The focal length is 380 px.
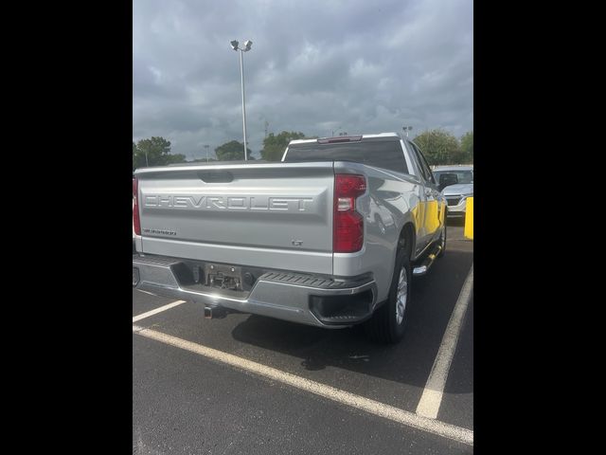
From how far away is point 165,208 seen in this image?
3.23 metres

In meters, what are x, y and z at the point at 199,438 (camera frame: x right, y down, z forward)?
(-0.62, 1.25, 2.25)

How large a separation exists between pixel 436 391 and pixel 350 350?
2.72ft

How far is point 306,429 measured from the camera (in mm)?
2285

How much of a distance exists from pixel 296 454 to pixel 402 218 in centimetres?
208

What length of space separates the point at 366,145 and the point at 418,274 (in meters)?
1.66

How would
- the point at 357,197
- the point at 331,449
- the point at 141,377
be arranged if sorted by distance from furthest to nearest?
the point at 141,377
the point at 357,197
the point at 331,449

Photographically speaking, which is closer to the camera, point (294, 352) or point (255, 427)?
point (255, 427)

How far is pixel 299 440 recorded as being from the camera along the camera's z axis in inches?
86.4

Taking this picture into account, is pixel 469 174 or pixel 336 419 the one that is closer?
pixel 336 419

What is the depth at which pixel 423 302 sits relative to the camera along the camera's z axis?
15.0 ft

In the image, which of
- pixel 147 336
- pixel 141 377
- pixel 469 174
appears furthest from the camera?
pixel 469 174

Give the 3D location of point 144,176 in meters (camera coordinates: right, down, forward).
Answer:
(-1.40, -0.45, 3.34)

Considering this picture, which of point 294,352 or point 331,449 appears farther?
point 294,352

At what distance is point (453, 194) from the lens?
11266 mm

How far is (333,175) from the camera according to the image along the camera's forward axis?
246cm

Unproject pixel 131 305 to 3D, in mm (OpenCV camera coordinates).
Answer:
(-584, 265, 1286)

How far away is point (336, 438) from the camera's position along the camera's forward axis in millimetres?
2201

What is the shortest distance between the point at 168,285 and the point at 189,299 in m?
0.23

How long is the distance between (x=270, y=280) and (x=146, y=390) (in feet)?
4.12

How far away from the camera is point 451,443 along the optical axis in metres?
2.16

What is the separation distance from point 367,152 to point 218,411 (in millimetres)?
3270

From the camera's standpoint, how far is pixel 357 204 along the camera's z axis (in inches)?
98.7
